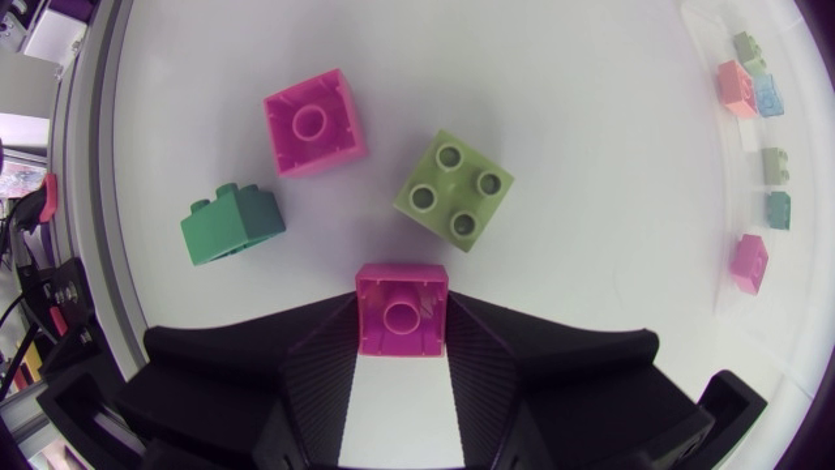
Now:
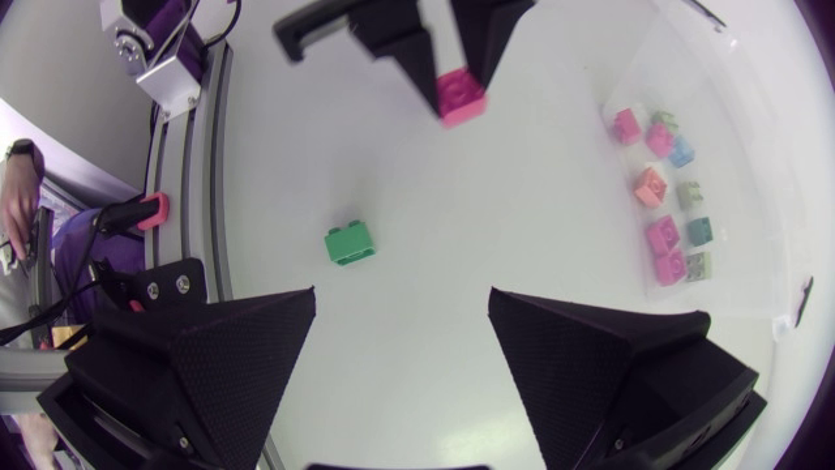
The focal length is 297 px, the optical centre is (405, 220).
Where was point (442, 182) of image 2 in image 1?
[409, 88]
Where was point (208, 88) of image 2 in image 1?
[93, 22]
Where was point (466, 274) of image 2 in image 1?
[450, 274]
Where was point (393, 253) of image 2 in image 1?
[313, 232]
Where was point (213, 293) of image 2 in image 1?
[102, 299]
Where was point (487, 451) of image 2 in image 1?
out of view
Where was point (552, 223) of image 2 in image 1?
[616, 181]
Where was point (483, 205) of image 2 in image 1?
[491, 136]
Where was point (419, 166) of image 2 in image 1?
[364, 61]
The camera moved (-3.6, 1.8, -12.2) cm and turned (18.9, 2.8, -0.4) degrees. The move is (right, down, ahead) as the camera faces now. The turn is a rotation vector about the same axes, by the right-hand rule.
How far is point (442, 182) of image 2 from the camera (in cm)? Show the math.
Same point in image 1: (409, 88)
Lens distortion: too large to triangulate
Depth by eye ≈ 25.0 cm
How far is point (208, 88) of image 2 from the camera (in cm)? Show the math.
Same point in image 1: (93, 22)
Lens distortion: too large to triangulate
Depth by eye ≈ 23.5 cm
